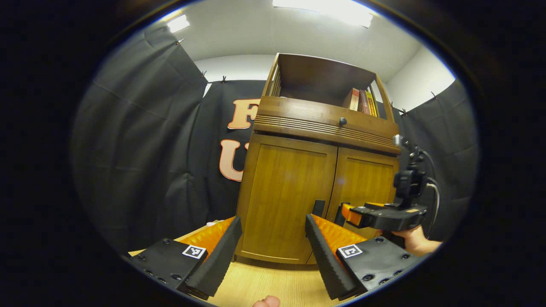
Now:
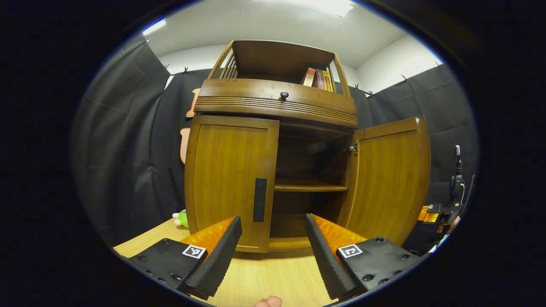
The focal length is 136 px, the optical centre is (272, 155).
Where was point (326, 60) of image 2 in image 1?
[368, 80]
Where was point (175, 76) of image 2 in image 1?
[213, 84]
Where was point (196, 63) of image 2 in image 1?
[233, 72]
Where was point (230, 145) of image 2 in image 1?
[291, 167]
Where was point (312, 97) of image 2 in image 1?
[365, 124]
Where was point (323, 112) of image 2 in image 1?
[374, 139]
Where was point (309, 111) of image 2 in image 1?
[363, 139]
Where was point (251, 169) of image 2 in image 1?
[309, 190]
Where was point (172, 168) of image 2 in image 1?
[208, 177]
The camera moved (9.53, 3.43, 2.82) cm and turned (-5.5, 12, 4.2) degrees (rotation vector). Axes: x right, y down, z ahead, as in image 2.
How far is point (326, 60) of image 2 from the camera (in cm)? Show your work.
Match in image 1: (368, 80)
Lens distortion: too large to triangulate
Depth by eye ≈ 60.3 cm
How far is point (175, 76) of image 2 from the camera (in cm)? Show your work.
Match in image 1: (213, 84)
Lens distortion: too large to triangulate
Depth by eye ≈ 86.8 cm
